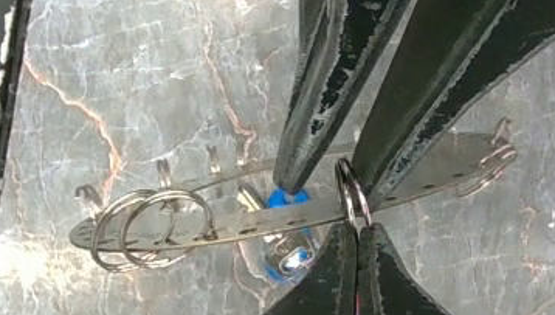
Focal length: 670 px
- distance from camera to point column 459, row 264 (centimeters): 36.0
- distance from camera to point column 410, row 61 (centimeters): 13.4
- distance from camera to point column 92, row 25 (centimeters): 33.6
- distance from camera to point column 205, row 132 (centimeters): 34.3
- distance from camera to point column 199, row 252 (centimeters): 34.6
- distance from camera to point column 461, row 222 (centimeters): 35.9
